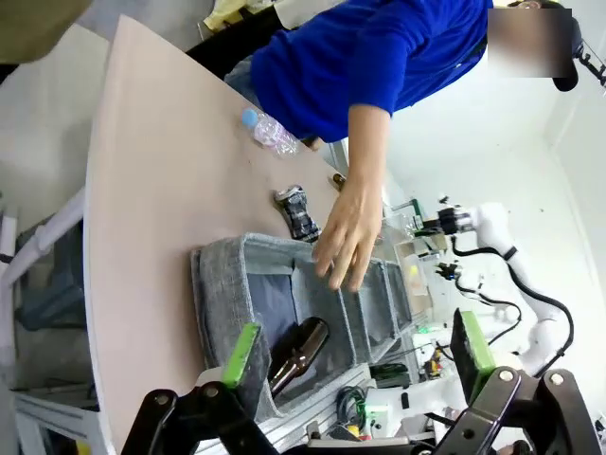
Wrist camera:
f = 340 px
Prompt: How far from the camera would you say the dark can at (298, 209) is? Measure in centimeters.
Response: Approx. 67.1 cm

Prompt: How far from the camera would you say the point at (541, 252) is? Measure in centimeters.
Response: Approx. 332.7 cm

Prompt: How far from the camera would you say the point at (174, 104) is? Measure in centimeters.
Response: Approx. 48.1 cm

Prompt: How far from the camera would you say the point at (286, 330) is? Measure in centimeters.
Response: Approx. 56.6 cm

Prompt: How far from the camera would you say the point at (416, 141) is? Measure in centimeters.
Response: Approx. 378.6 cm

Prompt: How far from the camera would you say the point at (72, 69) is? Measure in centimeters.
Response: Approx. 112.9 cm

